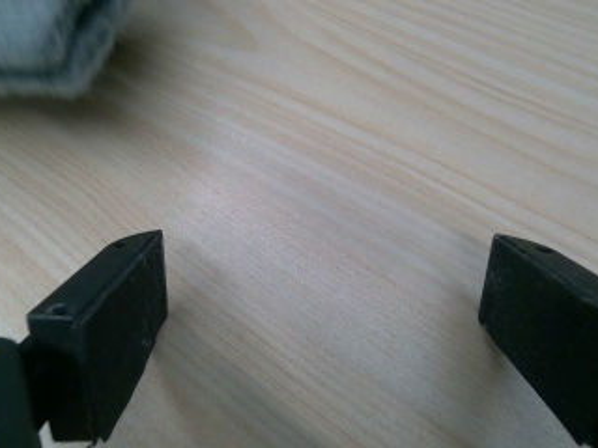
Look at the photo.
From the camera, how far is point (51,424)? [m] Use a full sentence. From the viewpoint of this photo, point (51,424) is 0.061 m away.
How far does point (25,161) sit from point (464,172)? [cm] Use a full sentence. The actual distance between point (464,172) and point (25,161) is close to 13.6 cm.
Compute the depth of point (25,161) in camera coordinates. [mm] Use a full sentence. Point (25,161) sits 122 mm from the camera.
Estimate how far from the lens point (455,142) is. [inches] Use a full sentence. Point (455,142) has a depth from the camera of 5.2 in.
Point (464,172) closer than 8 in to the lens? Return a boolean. True
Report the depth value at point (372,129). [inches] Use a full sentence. Looking through the camera, point (372,129) is about 5.3 in away.
